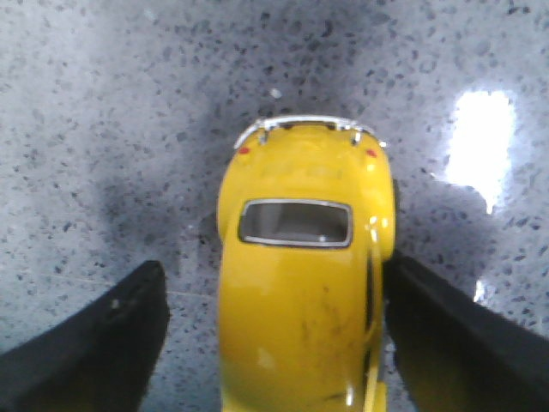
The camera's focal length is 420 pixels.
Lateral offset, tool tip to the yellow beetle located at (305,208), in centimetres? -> 0.7 centimetres right
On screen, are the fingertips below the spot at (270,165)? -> yes
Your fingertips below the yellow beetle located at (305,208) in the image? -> yes
